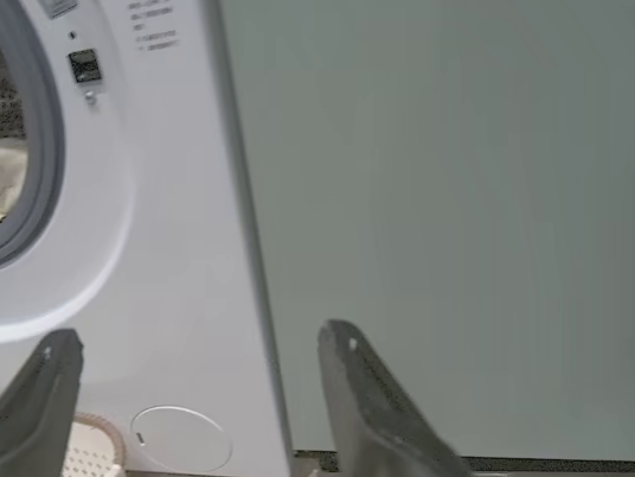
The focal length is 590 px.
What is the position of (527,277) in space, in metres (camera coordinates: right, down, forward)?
(0.153, 0.030, 0.464)

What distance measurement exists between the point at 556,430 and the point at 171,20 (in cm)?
46.9

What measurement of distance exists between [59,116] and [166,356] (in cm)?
23.7

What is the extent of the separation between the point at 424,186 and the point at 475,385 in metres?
0.198

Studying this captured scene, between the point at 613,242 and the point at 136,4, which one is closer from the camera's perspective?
the point at 136,4

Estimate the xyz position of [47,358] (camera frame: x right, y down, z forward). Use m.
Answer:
(-0.043, 0.020, 0.087)

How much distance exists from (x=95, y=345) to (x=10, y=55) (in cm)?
27.3

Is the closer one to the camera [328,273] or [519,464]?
[328,273]

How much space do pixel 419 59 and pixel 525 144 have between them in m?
0.091

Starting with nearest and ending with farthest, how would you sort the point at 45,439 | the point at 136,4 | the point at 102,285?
the point at 45,439
the point at 136,4
the point at 102,285

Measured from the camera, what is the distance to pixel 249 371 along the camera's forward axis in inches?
20.94

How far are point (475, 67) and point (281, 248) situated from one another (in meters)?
0.183

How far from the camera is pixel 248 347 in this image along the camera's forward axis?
0.515 metres

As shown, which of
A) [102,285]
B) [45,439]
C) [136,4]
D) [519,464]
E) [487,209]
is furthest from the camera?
[519,464]

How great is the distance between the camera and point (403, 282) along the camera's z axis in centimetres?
47.1

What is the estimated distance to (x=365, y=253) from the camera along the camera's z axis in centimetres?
45.8

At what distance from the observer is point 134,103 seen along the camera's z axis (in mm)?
399

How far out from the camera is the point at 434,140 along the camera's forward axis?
1.341ft

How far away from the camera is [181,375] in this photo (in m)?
0.538

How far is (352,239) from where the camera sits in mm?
451

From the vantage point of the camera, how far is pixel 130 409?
22.45 inches

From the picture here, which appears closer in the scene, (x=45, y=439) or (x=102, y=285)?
(x=45, y=439)

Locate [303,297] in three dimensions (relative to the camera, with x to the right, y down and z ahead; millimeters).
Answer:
(-12, 49, 481)
